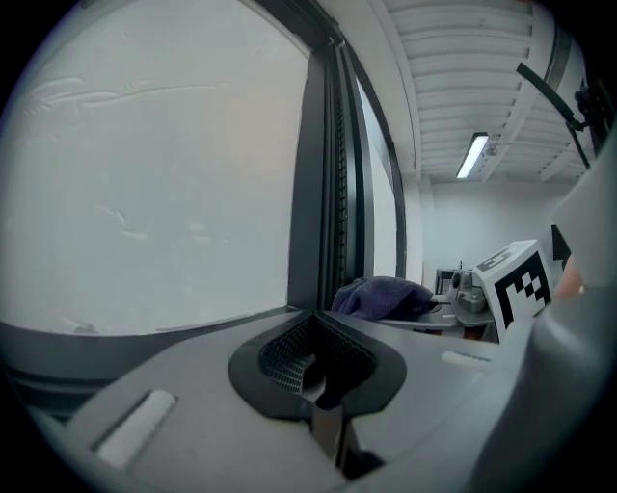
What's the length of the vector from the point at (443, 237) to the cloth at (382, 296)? 122.8 in.
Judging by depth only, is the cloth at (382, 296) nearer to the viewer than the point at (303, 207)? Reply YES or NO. YES.
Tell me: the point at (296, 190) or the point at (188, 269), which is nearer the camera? The point at (188, 269).
